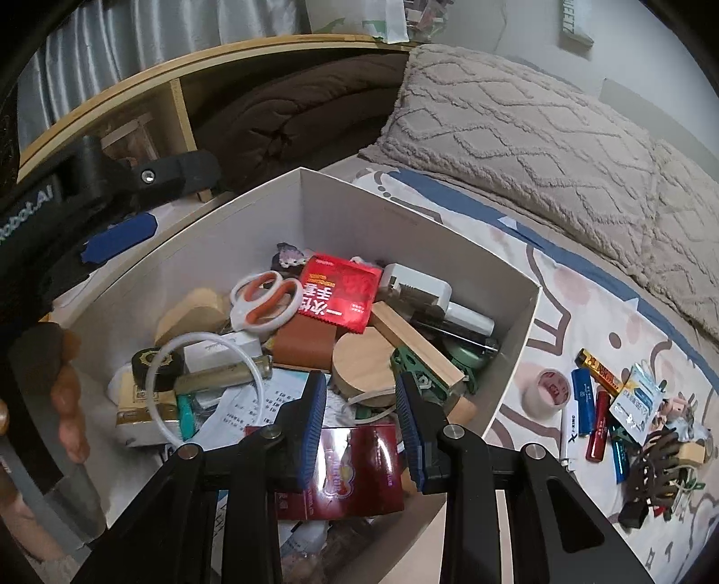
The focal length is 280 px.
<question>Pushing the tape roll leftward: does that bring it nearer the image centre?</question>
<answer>yes</answer>
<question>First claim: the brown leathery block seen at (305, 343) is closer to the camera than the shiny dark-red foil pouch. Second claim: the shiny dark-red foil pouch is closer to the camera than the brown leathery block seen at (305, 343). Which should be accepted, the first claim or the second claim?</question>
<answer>the second claim</answer>
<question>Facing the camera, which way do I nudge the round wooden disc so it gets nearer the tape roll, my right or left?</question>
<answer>left</answer>
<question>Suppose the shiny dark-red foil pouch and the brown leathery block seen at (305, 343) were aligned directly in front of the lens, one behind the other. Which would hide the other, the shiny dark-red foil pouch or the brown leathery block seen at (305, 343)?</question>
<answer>the shiny dark-red foil pouch</answer>
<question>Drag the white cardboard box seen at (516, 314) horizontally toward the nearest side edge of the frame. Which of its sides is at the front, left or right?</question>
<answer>right</answer>
